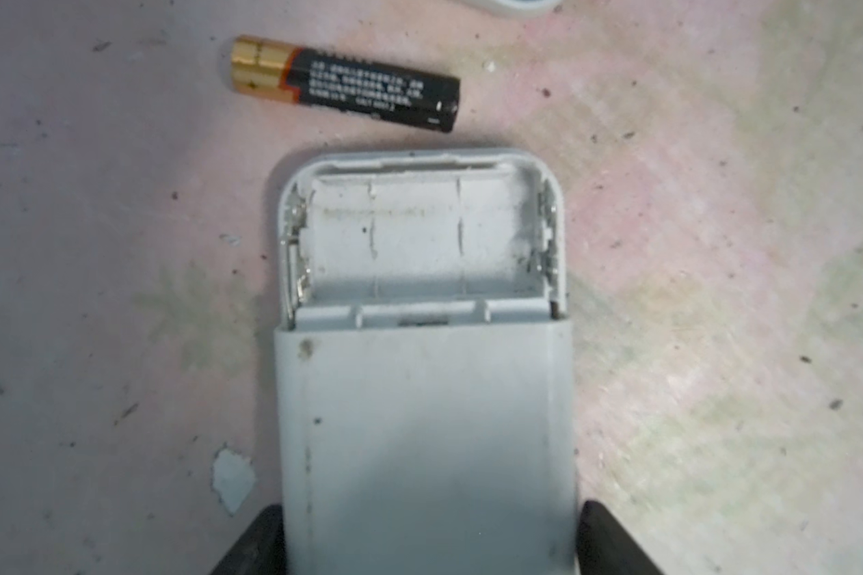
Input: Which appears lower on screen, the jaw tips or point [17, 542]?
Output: point [17, 542]
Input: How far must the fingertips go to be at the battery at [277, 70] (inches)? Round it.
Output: 4 inches
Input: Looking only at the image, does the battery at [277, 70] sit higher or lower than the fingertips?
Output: higher
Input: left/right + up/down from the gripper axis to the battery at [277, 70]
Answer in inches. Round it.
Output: left by 1 inch, then up by 3 inches
